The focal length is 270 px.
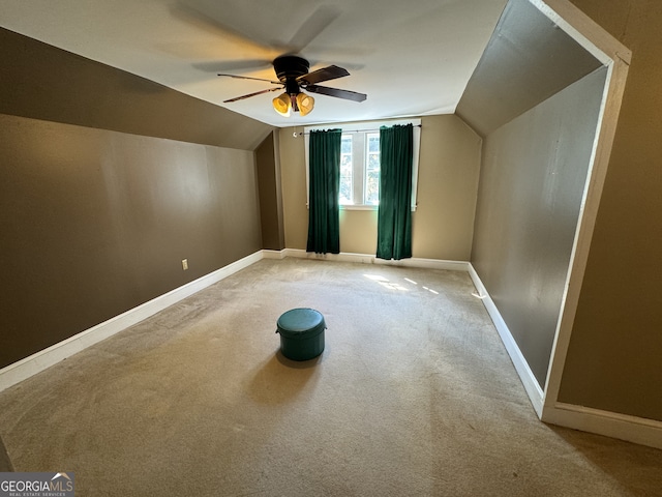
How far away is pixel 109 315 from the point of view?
8.38ft

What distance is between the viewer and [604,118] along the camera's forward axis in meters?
1.22

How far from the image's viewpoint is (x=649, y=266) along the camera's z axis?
130 cm

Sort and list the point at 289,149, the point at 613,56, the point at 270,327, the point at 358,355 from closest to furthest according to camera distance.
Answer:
the point at 613,56, the point at 358,355, the point at 270,327, the point at 289,149

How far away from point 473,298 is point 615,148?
2.31 m

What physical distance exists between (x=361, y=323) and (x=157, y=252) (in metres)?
2.35

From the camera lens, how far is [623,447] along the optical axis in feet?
4.75

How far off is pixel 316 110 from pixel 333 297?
2.33 m

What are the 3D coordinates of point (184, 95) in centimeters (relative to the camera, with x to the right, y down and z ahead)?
(-143, -149, 266)

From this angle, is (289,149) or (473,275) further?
(289,149)

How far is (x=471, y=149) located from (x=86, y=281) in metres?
4.61

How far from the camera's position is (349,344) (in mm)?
2402

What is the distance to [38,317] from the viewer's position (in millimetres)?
2059

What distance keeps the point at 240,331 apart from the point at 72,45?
7.71 ft

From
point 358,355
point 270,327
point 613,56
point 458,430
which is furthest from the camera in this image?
point 270,327

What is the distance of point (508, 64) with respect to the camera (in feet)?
5.97

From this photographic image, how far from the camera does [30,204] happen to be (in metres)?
1.99

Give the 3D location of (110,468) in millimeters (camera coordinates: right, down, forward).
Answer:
(-1104, 1099, 1361)

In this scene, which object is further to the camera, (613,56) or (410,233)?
(410,233)

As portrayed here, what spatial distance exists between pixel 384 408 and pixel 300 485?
2.15ft

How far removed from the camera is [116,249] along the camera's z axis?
2.59 m

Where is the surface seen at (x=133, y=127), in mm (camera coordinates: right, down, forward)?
(-1878, -1148, 2596)
